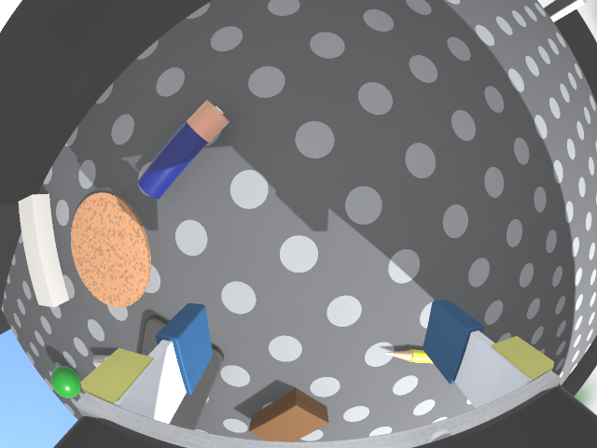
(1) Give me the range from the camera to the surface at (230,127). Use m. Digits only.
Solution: 0.151
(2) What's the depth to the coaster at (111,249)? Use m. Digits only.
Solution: 0.157
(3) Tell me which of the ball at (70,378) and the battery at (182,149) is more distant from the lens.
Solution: ball
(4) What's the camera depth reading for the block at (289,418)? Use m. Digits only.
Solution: 0.155
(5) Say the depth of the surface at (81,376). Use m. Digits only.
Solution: 0.180
